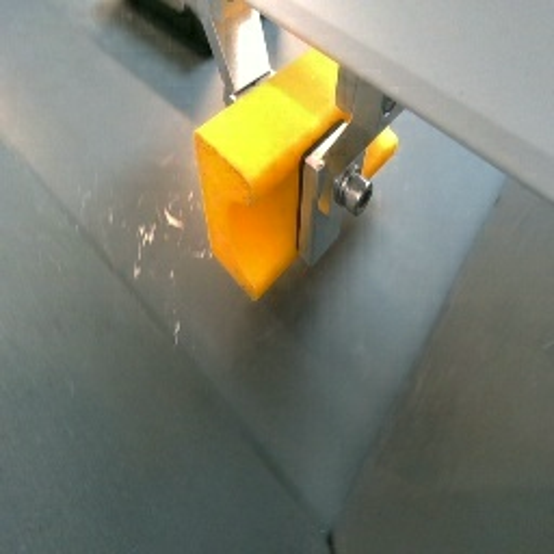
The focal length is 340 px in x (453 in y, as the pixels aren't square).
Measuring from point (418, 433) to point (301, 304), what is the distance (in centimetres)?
6.7

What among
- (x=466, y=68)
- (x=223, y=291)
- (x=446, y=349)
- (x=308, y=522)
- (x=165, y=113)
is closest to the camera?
(x=466, y=68)

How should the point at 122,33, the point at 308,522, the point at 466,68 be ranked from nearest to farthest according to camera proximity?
the point at 466,68 < the point at 308,522 < the point at 122,33

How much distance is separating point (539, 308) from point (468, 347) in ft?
0.083

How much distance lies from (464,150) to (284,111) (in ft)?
0.499

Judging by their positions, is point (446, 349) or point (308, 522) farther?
point (446, 349)

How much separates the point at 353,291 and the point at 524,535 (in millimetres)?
98

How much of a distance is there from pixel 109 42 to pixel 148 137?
10.1cm

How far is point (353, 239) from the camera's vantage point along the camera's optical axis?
0.594 ft

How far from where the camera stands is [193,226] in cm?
18.4

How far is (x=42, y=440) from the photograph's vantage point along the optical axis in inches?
3.42

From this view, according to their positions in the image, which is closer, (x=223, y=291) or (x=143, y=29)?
(x=223, y=291)

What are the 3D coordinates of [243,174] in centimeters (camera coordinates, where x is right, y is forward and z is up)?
(-0.9, 10.7, 2.4)

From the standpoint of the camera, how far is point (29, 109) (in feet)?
0.747

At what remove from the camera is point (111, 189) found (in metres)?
0.196

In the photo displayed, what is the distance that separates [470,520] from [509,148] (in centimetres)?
7.3

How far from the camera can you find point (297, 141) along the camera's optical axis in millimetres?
114

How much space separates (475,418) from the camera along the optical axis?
108 mm

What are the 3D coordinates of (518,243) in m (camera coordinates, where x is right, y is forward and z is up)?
(0.111, 0.149, 0.011)

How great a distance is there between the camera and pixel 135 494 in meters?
0.090

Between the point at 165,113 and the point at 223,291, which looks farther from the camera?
the point at 165,113

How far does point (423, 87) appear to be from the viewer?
0.068 meters

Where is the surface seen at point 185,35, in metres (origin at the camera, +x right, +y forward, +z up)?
(-0.069, 0.269, 0.145)
